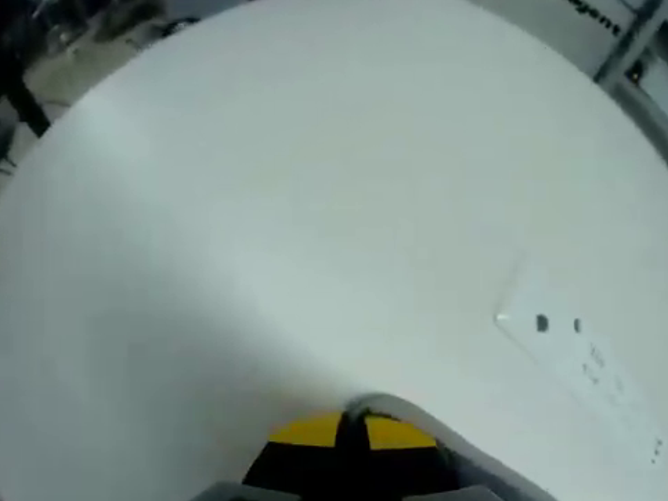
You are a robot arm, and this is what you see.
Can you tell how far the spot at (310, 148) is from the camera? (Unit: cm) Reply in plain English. Along the camera's viewing axis, the spot at (310, 148) is 17.7 centimeters out.
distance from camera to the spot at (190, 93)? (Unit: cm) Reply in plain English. Measured from the camera, the spot at (190, 93) is 20.2 centimeters away.
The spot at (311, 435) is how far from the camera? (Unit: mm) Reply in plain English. Seen from the camera, the spot at (311, 435) lies at a depth of 85 millimeters.
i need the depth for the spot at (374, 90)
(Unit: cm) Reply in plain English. The estimated depth of the spot at (374, 90) from the camera is 20.8 centimeters.
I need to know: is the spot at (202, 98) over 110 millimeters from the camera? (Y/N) Y
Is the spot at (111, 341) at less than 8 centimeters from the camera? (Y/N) N
